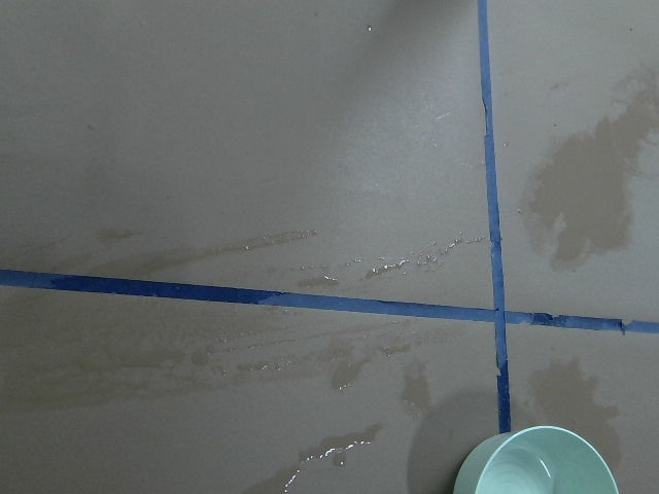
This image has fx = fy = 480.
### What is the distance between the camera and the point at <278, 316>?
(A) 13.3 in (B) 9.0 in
A

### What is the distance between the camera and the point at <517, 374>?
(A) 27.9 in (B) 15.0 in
B

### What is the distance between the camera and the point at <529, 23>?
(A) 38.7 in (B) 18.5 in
B

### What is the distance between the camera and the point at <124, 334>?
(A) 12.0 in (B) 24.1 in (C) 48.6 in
A

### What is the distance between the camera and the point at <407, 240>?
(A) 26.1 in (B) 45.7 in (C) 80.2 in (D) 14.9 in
D

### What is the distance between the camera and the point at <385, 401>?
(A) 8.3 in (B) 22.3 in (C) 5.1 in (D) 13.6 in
D

